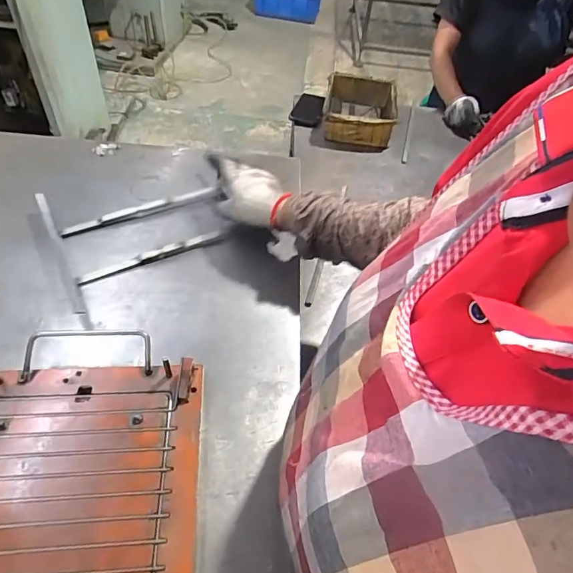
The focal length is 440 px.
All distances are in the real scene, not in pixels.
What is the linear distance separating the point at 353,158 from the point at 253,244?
534mm

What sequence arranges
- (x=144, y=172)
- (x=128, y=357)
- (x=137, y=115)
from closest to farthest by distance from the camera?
1. (x=128, y=357)
2. (x=144, y=172)
3. (x=137, y=115)

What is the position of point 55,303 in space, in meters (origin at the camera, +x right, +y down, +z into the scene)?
(-0.290, 0.021, 0.549)

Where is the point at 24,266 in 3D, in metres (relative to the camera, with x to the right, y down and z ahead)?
(-0.352, -0.027, 0.587)

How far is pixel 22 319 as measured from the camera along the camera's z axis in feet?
1.744

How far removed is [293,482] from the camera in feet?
0.960

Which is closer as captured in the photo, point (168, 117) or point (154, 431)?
point (154, 431)

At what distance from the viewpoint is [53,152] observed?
748 millimetres

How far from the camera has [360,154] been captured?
1.084 metres

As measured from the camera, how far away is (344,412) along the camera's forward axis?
254 mm

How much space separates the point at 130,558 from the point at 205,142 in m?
2.251

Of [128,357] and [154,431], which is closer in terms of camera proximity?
[154,431]

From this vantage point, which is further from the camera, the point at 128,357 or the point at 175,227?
the point at 175,227

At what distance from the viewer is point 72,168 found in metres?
0.723

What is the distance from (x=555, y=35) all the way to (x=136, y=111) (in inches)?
75.51

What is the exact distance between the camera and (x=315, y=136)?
43.94 inches

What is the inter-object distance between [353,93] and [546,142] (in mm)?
1138

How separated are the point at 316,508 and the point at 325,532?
13 mm

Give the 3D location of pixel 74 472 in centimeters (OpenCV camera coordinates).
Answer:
(-20.0, 17.5, 41.1)

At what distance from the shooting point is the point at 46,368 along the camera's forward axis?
0.486 metres

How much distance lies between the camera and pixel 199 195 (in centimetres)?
69.2

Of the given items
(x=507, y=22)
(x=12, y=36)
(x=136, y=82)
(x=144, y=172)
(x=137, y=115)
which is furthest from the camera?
(x=136, y=82)

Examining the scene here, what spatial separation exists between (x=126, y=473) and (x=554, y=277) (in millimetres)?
395
